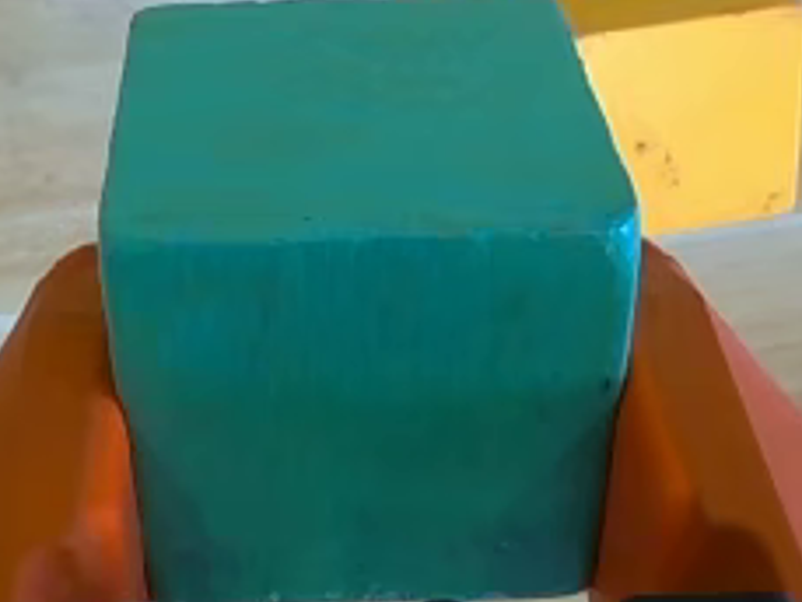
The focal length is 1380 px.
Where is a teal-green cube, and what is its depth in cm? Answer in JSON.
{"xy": [376, 236], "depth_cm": 10.5}
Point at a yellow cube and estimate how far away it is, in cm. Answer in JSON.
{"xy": [684, 26], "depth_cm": 22.0}
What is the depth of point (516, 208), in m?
0.11
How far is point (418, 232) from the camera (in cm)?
10.5
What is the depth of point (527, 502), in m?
0.12
